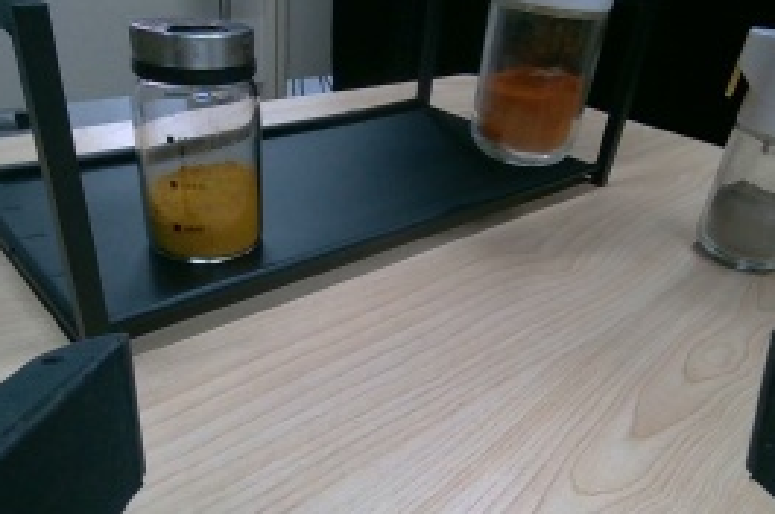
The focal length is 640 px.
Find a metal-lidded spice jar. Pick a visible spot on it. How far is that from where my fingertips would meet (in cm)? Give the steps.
Where the fingertips would meet: at (431, 358), depth ~ 11.4 cm
Metal-lidded spice jar: at (194, 59), depth ~ 31.4 cm
Forward = object depth - fingertip depth = 31.4 - 11.4 = 20.0 cm
Right of the fingertips ~ -10.0 cm
Down from the fingertips ~ -13.5 cm
Total distance = sqrt(forward**2 + right**2 + down**2) = sqrt(20.0**2 + (-10.0)**2 + (-13.5)**2) = 26.1 cm
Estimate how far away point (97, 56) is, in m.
1.557
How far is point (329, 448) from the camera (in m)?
0.250
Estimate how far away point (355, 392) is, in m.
0.280
